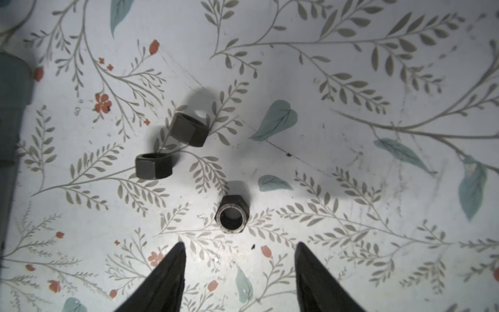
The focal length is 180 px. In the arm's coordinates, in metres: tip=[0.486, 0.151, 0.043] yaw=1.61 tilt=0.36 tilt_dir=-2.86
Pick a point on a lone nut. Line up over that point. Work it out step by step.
Lone nut: at (232, 214)
Going straight down, the gripper lands at: (241, 231)
Offset right in the picture ≈ -0.007 m
Offset up in the picture ≈ 0.005 m
Picture right, in the arm's axes = (cos(yaw), sin(yaw)) = (cos(1.61), sin(1.61)) = (-0.039, 0.999)
Picture up, in the arm's axes = (-sin(yaw), cos(yaw)) = (-0.999, -0.039)
Move = offset right * picture right + offset up * picture up = -0.007 * (-0.039, 0.999) + 0.005 * (-0.999, -0.039) = (-0.005, -0.007) m
Goal = tip + move = (0.486, 0.151) + (-0.005, -0.007) = (0.481, 0.144) m
Length of the move = sqrt((-0.005)^2 + (-0.007)^2) = 0.009 m
Lined up before moving (within 0.02 m)? 0.009 < 0.02, so yes
